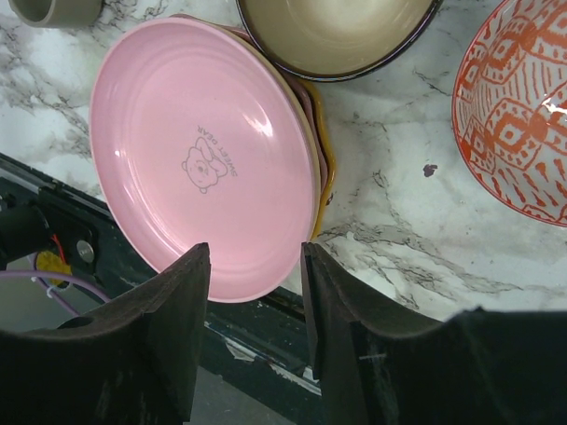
If air were blown at the red-patterned bowl located at 509,94 from the photo's middle outward, which way would the red-patterned bowl located at 509,94 be pushed, left or right?
right

Pushing it away from the image centre, which direction does the red-patterned bowl located at 509,94 go: right or left?
right

